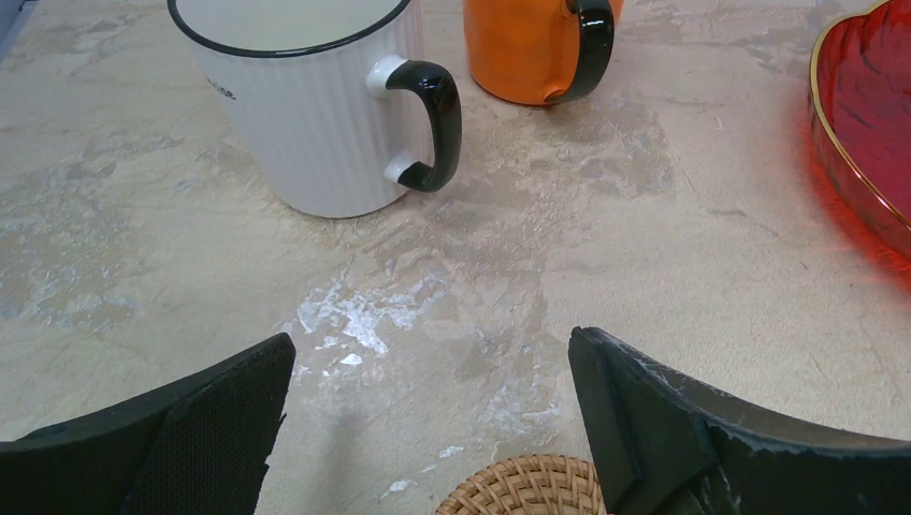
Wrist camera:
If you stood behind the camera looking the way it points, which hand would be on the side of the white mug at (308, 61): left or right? left
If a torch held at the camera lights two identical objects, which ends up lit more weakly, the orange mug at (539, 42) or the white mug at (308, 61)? the orange mug
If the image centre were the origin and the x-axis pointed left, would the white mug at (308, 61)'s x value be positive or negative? positive
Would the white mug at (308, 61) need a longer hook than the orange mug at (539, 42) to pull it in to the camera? no
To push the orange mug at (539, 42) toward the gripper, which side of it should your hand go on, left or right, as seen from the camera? right
